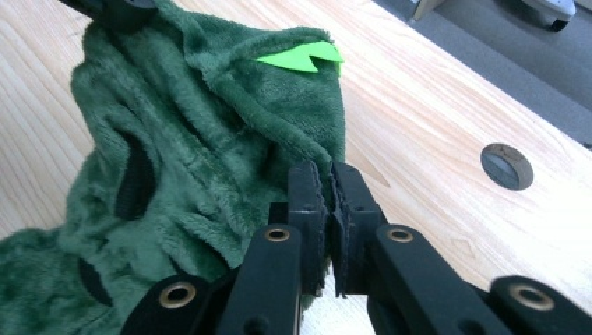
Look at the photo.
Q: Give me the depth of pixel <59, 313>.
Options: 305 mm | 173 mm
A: 173 mm
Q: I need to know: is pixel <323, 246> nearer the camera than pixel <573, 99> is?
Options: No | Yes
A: Yes
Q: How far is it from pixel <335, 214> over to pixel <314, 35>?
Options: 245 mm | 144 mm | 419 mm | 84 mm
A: 84 mm
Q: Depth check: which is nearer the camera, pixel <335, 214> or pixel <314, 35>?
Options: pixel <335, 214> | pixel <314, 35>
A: pixel <335, 214>
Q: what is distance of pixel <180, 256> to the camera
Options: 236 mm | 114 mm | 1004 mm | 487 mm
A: 114 mm
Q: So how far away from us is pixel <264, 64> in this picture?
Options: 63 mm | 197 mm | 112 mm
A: 112 mm
